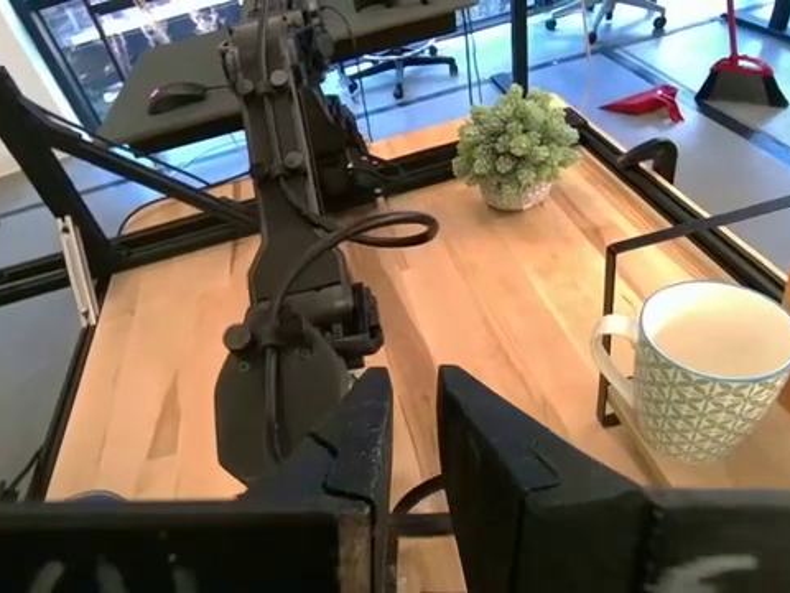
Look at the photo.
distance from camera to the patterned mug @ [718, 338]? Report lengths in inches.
13.4 inches

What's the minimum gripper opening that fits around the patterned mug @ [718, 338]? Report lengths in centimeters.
11.0 centimeters

